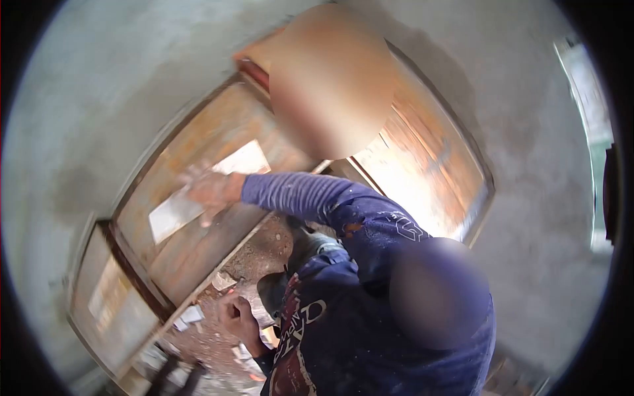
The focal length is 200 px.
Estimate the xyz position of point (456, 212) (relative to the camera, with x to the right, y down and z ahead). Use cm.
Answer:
(54.4, 6.9, 60.6)

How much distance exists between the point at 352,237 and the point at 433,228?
50.2cm

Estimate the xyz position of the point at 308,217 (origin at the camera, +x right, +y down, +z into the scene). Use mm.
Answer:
(-1, 40, 341)

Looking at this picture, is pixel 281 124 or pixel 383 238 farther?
pixel 281 124

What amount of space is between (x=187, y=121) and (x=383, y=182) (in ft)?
2.27

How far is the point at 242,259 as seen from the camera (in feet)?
4.39

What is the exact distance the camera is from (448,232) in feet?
1.96

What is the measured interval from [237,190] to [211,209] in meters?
0.09

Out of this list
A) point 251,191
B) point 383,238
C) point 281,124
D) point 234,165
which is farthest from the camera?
point 281,124

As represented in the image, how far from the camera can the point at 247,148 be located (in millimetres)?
552

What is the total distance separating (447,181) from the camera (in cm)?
60.5

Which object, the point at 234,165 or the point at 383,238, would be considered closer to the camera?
the point at 383,238

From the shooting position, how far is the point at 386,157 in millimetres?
577

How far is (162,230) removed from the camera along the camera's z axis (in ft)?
1.77

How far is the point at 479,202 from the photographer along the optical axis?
0.62m

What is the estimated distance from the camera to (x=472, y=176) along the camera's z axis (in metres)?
0.62

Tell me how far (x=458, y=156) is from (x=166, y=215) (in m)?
1.07

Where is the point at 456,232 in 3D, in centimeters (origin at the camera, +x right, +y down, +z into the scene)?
(55.0, 14.3, 60.5)

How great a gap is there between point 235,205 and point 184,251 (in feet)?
0.85

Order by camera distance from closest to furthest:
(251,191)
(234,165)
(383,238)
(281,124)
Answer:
(383,238), (251,191), (234,165), (281,124)

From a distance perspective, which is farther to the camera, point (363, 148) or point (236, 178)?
point (363, 148)

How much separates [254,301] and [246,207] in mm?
1040

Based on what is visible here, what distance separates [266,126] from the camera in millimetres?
629
